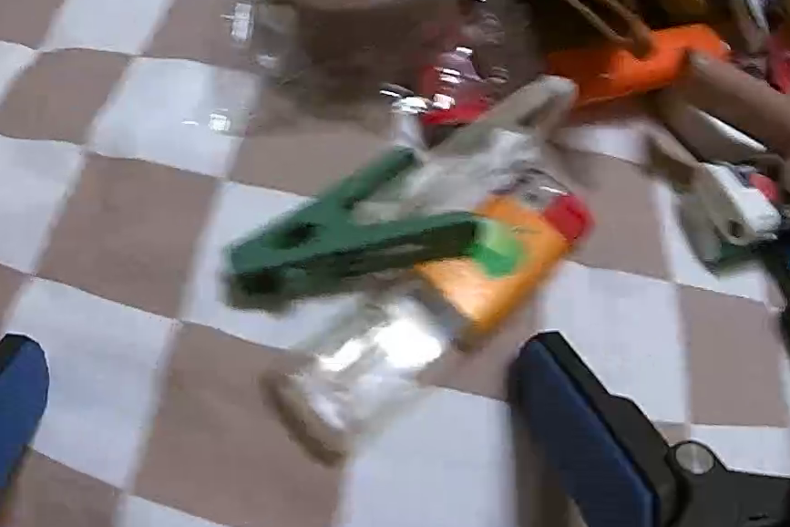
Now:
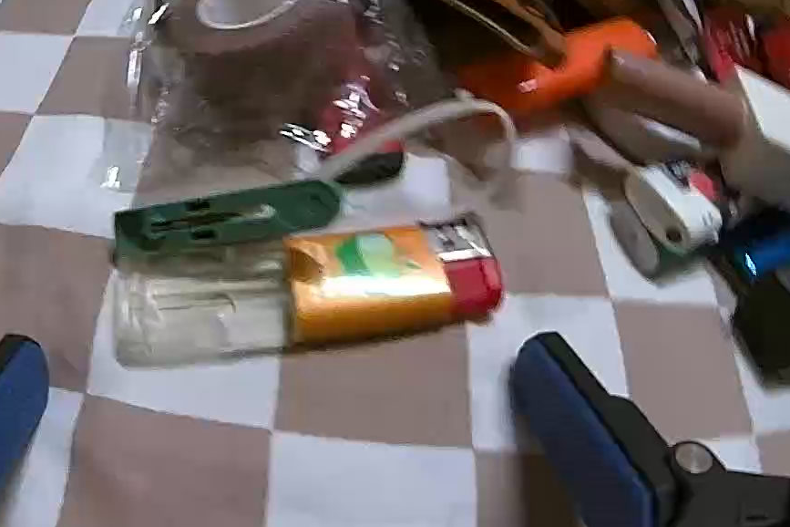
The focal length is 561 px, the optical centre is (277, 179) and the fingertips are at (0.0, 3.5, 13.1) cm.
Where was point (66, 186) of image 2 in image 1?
[167, 125]
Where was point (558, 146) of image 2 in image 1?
[634, 136]
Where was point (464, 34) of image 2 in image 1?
[560, 19]
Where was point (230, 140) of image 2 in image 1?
[332, 95]
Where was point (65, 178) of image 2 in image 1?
[166, 117]
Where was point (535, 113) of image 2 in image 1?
[613, 102]
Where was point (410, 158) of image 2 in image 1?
[500, 132]
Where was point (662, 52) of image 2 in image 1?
[734, 60]
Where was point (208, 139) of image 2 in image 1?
[309, 93]
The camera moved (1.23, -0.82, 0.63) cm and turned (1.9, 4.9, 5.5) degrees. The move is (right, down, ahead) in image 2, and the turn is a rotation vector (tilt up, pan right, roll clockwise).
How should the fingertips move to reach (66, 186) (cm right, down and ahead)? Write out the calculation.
Same point in image 1: (167, 125)
Lens distortion: too large to triangulate
Estimated depth: about 14.0 cm
Right of the camera: about -5.5 cm
Down from the camera: about 0.2 cm
Offset = (right, down, depth) - fingertips = (-5.5, 0.2, 14.0) - (0.0, 3.5, 13.1) = (-5.5, -3.3, 0.9) cm
Between the fingers? no
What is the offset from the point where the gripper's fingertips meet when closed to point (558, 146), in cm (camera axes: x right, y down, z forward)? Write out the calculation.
Same point in image 1: (634, 136)
Lens distortion: too large to triangulate
Estimated depth: about 14.9 cm
Right of the camera: about 8.2 cm
Down from the camera: about -1.0 cm
Offset = (right, down, depth) - fingertips = (8.2, -1.0, 14.9) - (0.0, 3.5, 13.1) = (8.2, -4.5, 1.8) cm
Between the fingers? no
